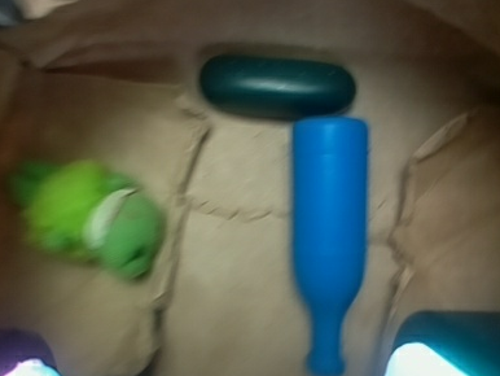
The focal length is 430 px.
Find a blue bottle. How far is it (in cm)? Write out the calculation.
Position in the image: (330, 147)
Edge pixels: (293, 247), (365, 247)
Size in pixels = 365 − 293 = 72 px
Actual size ≈ 3.0 cm
Depth = focal length × actual size / size in pixels = 430 × 3.0 / 72 = 17.9 cm
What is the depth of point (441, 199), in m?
0.189
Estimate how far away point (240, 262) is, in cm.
20.6
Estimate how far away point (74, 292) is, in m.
0.213
